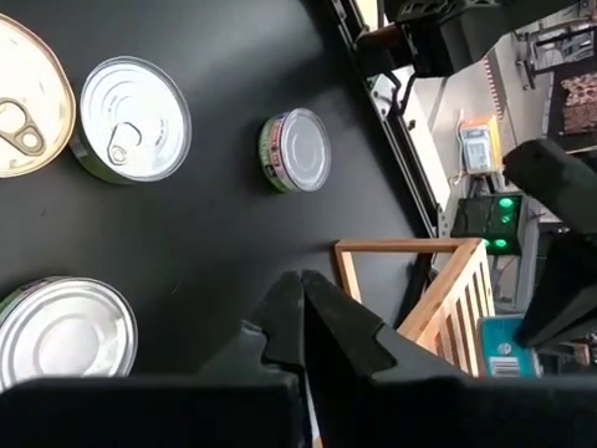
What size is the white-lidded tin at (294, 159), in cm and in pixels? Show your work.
Physical span ~ 8.2 cm
Edge pixels: (294, 110), (294, 191)
Span in pixels = 191 - 110 = 81 px
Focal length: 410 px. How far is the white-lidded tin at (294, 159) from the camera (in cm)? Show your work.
Depth = focal length * physical span / span in pixels = 410 * 8.2 / 81 = 41.5 cm
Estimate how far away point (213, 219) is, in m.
0.371
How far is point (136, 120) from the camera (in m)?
0.279
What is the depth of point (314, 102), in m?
0.495
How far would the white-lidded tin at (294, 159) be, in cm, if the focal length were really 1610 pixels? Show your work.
Depth = focal length * physical span / span in pixels = 1610 * 8.2 / 81 = 163.0 cm
